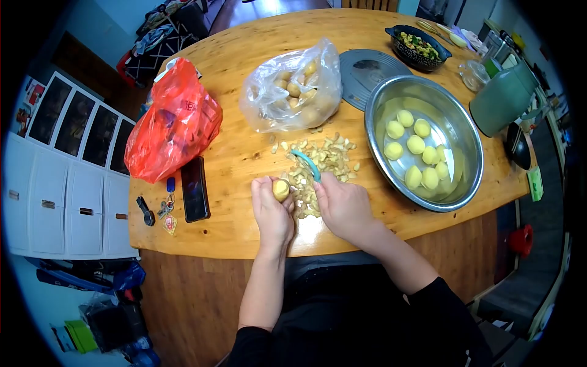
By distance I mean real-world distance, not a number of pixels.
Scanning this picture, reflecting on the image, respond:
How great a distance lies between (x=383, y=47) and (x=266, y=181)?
0.596 metres

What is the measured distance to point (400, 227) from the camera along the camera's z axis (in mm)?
360

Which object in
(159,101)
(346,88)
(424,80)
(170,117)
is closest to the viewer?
(424,80)

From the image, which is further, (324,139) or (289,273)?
(289,273)

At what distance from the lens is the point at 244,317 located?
0.335 meters

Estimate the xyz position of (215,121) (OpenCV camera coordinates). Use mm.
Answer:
(-209, -186, 464)

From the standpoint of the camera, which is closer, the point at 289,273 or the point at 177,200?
the point at 177,200

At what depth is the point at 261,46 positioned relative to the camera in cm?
52.3

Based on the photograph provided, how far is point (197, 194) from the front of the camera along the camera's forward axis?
1.459ft

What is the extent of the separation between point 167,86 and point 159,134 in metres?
0.129

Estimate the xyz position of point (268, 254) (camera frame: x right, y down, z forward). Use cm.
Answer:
(-4.1, 11.6, 32.2)

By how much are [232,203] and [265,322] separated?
11.48 inches

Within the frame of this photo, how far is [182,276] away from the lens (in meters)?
1.204

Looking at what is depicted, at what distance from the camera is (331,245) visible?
380mm

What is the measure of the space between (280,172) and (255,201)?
12.3cm

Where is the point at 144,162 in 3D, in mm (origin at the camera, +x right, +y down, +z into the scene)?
(-364, -67, 356)

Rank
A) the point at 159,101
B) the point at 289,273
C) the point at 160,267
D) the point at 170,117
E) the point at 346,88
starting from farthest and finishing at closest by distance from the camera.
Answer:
1. the point at 160,267
2. the point at 289,273
3. the point at 346,88
4. the point at 170,117
5. the point at 159,101

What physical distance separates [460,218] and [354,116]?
39.0cm

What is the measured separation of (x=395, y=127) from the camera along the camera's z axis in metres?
0.355

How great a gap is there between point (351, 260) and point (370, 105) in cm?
39.2

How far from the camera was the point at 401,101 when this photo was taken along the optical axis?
1.266 ft

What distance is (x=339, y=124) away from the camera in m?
0.425

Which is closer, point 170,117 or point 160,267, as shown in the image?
point 170,117
